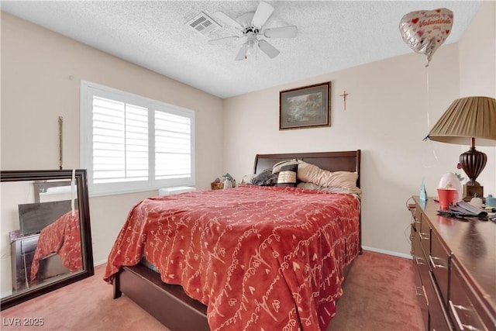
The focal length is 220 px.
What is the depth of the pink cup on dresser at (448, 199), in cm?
126.7
